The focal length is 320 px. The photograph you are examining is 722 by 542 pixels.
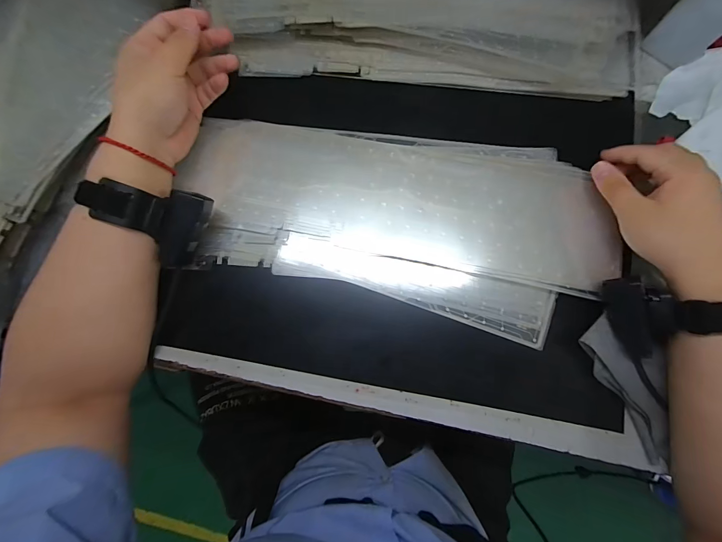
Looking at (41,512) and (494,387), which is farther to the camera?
(494,387)

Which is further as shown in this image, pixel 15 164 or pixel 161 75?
pixel 15 164

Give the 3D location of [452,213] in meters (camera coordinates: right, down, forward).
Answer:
(0.095, -0.059, 0.336)

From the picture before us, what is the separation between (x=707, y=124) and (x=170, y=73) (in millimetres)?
524

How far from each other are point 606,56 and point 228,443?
725 millimetres

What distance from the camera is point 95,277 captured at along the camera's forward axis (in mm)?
294

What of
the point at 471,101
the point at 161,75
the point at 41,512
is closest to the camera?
the point at 41,512

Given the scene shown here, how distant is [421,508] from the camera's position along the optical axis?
16.07 inches

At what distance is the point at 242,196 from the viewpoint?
0.349 m

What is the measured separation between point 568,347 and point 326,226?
26.7 centimetres

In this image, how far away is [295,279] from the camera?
13.50 inches

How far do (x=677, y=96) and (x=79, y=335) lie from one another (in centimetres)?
65.5

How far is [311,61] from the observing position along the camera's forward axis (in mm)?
372

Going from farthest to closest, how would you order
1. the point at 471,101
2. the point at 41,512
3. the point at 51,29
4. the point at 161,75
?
the point at 471,101, the point at 51,29, the point at 161,75, the point at 41,512

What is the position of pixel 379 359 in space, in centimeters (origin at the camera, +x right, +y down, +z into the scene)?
(1.9, 9.1, 33.3)

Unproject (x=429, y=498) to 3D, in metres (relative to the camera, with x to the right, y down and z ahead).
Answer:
(0.089, 0.296, 0.421)

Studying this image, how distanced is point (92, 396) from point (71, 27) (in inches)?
14.32

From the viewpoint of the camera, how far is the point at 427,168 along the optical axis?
0.342 metres

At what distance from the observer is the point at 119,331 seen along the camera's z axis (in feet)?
1.004

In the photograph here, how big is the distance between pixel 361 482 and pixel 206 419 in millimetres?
309

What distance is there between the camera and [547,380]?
0.315 m

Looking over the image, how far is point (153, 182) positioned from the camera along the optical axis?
317 mm

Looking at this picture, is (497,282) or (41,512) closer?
(41,512)
